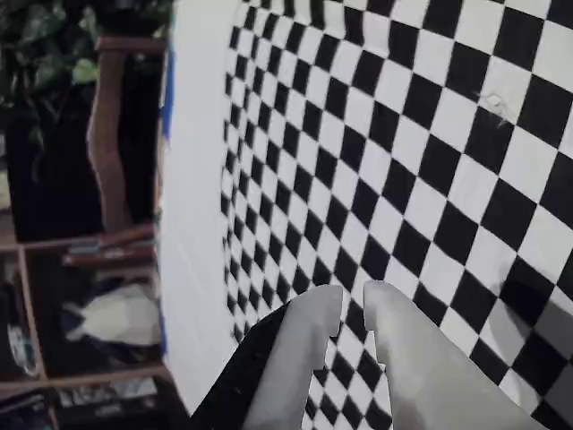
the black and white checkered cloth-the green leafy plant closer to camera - the black and white checkered cloth
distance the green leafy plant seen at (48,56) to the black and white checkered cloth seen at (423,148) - 90.7 centimetres
